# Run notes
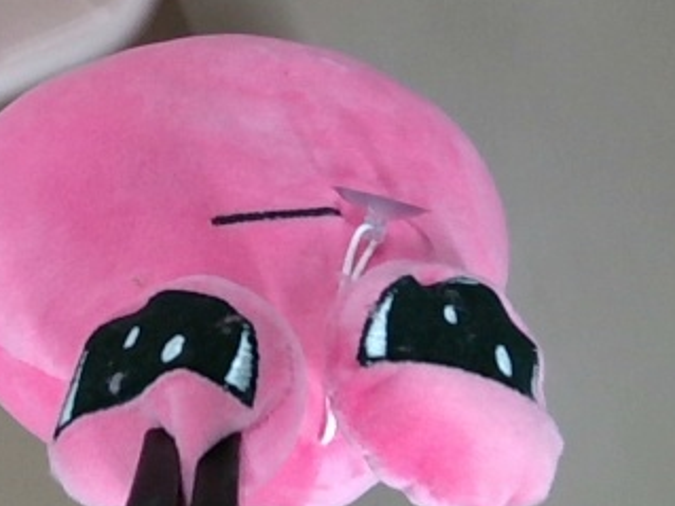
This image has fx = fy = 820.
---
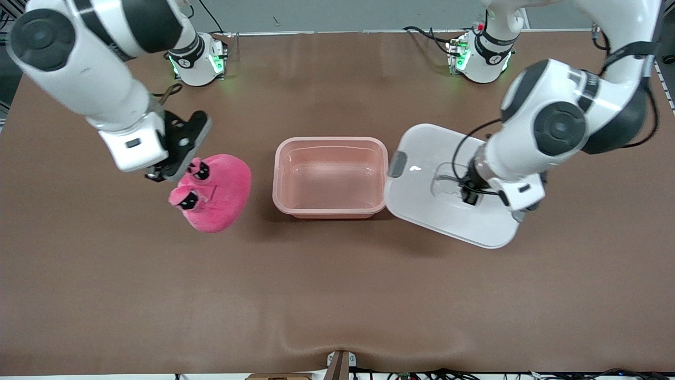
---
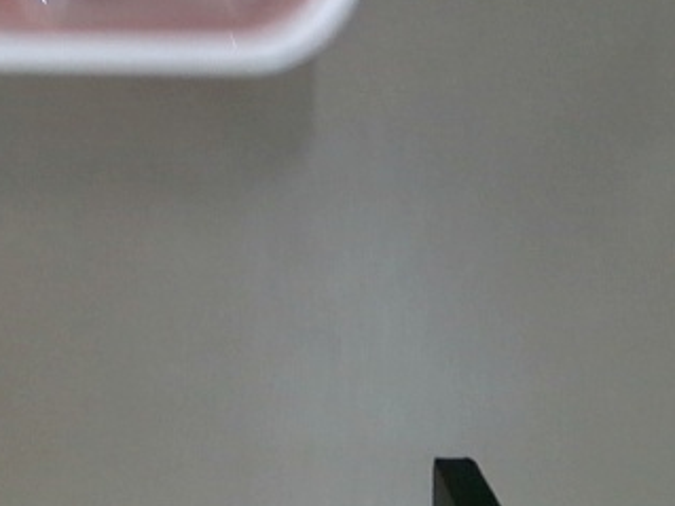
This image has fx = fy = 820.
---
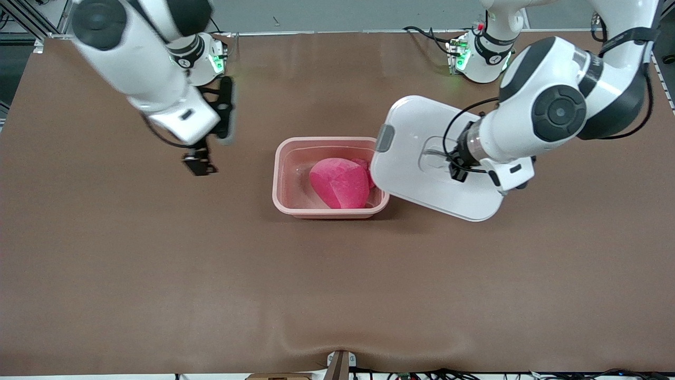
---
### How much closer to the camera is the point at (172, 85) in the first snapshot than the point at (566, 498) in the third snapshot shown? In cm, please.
36 cm.

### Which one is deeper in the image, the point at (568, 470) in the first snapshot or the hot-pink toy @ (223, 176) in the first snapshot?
The point at (568, 470) in the first snapshot.

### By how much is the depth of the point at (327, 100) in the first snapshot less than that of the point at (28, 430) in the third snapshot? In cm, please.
32 cm.

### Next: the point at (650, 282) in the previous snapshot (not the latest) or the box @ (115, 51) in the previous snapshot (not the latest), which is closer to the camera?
The box @ (115, 51) in the previous snapshot (not the latest).

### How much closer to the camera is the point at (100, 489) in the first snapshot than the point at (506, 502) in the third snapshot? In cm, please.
43 cm.

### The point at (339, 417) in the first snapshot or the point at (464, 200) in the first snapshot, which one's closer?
The point at (339, 417) in the first snapshot.

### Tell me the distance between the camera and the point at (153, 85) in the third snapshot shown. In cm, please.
51 cm.

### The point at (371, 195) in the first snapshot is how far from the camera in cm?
21 cm.

